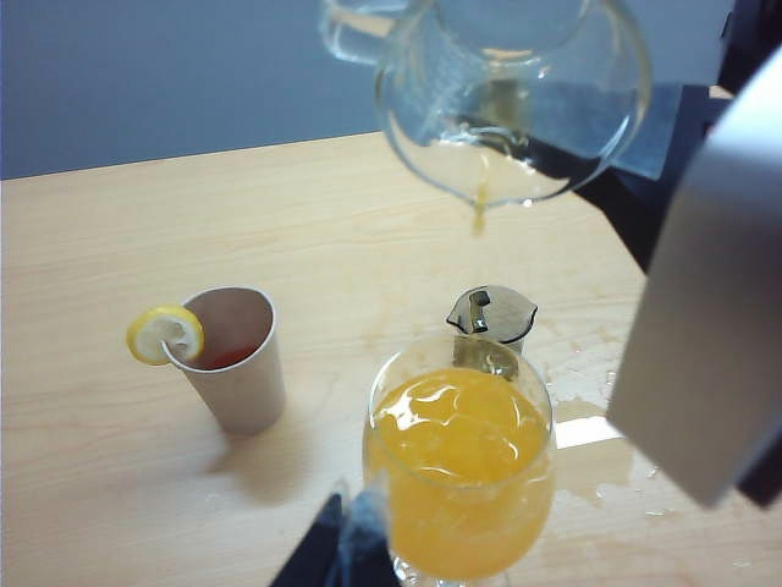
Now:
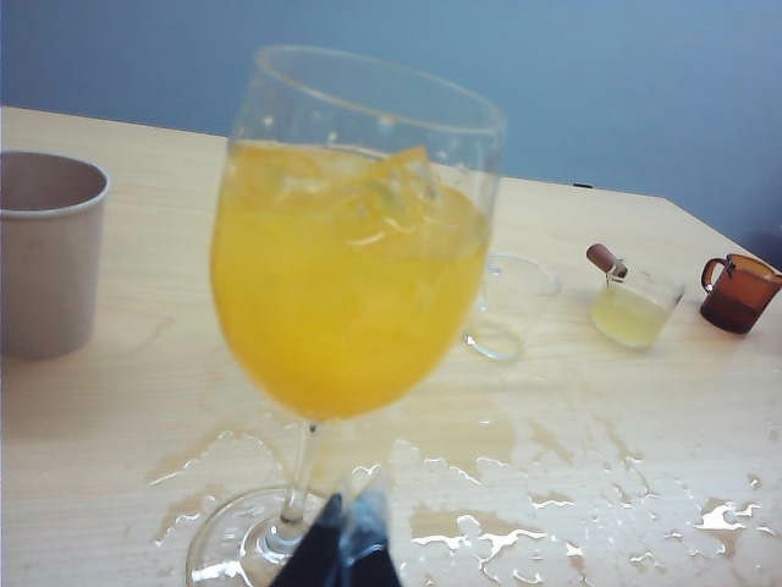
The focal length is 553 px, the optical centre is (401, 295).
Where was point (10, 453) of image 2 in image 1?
[257, 517]
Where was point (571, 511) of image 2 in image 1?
[683, 527]
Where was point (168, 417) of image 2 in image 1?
[351, 472]
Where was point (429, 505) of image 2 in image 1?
[557, 533]
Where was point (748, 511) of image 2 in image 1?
out of view
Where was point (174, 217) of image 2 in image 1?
[317, 258]
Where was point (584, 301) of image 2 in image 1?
hidden
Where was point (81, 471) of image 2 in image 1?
[304, 527]
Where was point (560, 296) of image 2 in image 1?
hidden
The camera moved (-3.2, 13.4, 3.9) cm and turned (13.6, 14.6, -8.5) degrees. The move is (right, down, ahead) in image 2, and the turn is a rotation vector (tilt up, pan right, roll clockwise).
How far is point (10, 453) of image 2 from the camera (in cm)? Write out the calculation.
Match in image 1: (257, 517)
Lens distortion: small
Without the rotation = (257, 517) rotated by (-13.6, -14.6, 8.5) degrees = (3, 688)
Shift in y = 688 - 453 = 235 px
Pixels from centre = 688 - 295 = 393 px
Depth = (focal length * move down - pixels from centre * move ahead) / shift = (553 * 13.4 - 393 * 3.9) / 235 = (7410.2 - 1532.7) / 235 = 5877.5 / 235 = 25.0 cm
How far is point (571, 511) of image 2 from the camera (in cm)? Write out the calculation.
Match in image 1: (683, 527)
Lens distortion: small
Without the rotation = (683, 527) rotated by (-13.6, -14.6, 8.5) degrees = (502, 704)
Shift in y = 704 - 511 = 193 px
Pixels from centre = 704 - 295 = 409 px
Depth = (focal length * move down - pixels from centre * move ahead) / shift = (553 * 13.4 - 409 * 3.9) / 193 = (7410.2 - 1595.1) / 193 = 5815.1 / 193 = 30.1 cm
